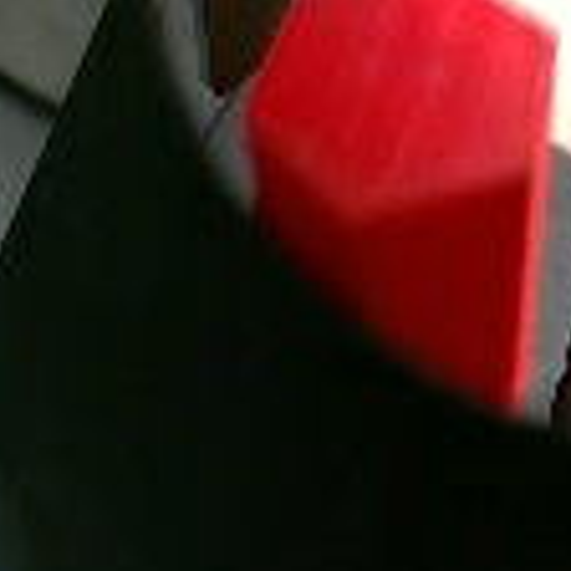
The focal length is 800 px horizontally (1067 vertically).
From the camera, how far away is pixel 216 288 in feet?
0.418

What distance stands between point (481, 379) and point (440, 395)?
30 mm

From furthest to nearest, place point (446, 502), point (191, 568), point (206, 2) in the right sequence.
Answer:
point (206, 2) > point (191, 568) > point (446, 502)

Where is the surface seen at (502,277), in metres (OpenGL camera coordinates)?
(0.033, 0.001, -0.119)

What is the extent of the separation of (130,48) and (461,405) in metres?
0.083

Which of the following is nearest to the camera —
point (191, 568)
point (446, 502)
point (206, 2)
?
point (446, 502)

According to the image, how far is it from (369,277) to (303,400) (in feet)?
0.053

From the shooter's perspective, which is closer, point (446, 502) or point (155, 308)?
point (446, 502)

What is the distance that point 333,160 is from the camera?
116 millimetres

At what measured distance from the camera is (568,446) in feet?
0.303

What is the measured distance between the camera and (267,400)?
0.118 meters

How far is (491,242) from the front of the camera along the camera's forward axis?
0.115 metres

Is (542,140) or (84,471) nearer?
(542,140)

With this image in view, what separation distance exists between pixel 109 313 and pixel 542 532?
0.263ft

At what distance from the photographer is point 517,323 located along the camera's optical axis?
4.95 inches

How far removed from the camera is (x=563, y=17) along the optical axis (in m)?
0.600

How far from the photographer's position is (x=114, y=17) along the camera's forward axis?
15.3 centimetres

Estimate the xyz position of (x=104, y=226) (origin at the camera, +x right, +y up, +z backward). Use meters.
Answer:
(-0.032, 0.008, -0.145)

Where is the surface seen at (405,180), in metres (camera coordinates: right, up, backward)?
(0.017, 0.011, -0.112)

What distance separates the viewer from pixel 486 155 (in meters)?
0.112

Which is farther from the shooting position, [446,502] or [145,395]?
[145,395]
